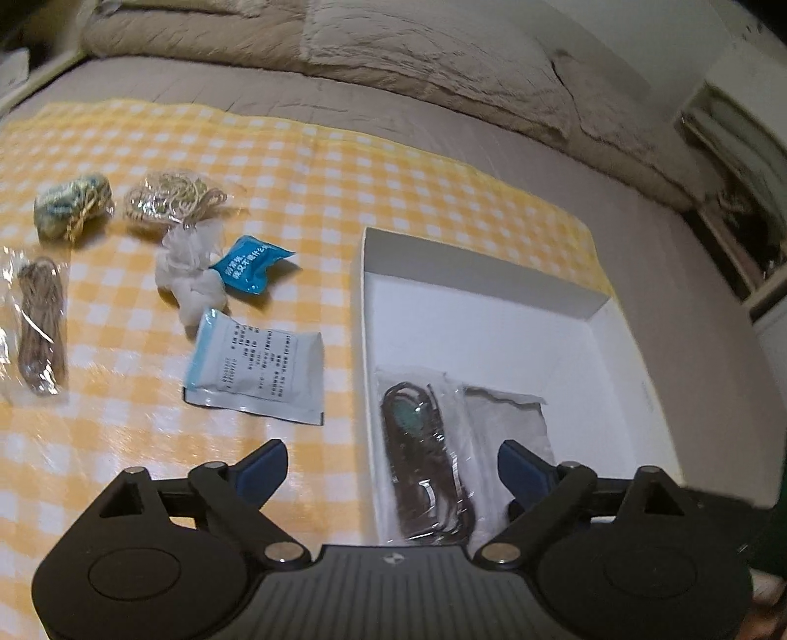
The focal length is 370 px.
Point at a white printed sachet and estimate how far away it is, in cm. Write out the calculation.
Pixel: (257, 367)
Edge pixels: (251, 414), (266, 329)
Apparent span = sqrt((266 - 251)^2 + (414 - 329)^2) = 86 px
Real span ≈ 5.7 cm
Distance = focal length * real span / apparent span = 370 * 5.7 / 86 = 24.5 cm
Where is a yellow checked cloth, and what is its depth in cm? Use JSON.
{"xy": [305, 177], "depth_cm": 37.7}
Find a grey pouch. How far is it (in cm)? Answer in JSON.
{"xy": [512, 427], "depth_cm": 27.3}
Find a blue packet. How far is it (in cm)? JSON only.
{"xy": [250, 264], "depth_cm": 27.1}
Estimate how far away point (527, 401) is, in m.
0.292
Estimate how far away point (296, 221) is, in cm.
33.8
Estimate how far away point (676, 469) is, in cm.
27.6
